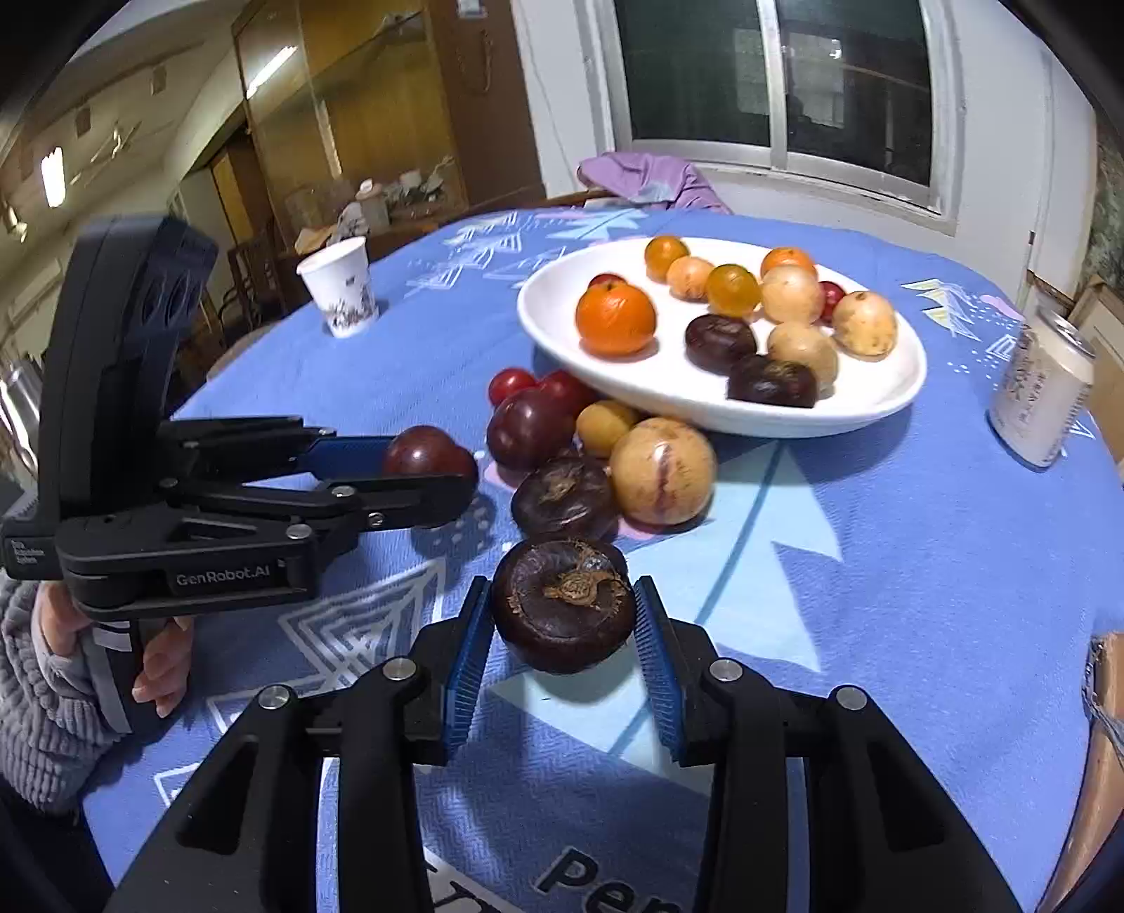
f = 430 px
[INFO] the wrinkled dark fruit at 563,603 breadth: 3.7 centimetres.
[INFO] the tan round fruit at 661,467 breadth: 4.2 centimetres.
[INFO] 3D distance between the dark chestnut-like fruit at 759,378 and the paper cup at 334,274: 36.0 centimetres.
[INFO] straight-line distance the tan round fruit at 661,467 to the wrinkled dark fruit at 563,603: 7.0 centimetres.
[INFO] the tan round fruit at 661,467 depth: 15.7 centimetres.
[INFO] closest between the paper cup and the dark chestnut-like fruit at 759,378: The dark chestnut-like fruit.
